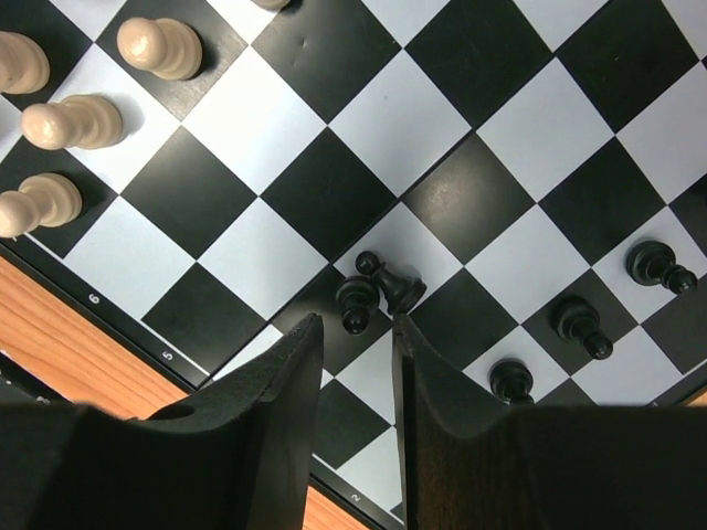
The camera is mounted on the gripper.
> Tell me the distance between the camera and pixel x=351, y=340.
1: 8.7 cm 2: 17.2 cm
2
> Tell me the distance between the camera and pixel x=483, y=172.
1: 30.5 cm 2: 62.4 cm 3: 14.9 cm
3
> Tell me the distance between the camera and pixel x=124, y=180.
1: 8.4 cm 2: 4.6 cm 3: 15.3 cm 4: 27.7 cm
3
> Tell me the distance between the camera and pixel x=38, y=264.
1: 16.3 cm 2: 11.4 cm 3: 23.2 cm 4: 33.2 cm
1
> Tell me the distance between the camera and pixel x=667, y=273.
1: 6.8 cm 2: 14.4 cm 3: 30.4 cm 4: 3.3 cm
2
> Tell me the distance between the camera and pixel x=402, y=28.
1: 25.8 cm 2: 13.5 cm
2
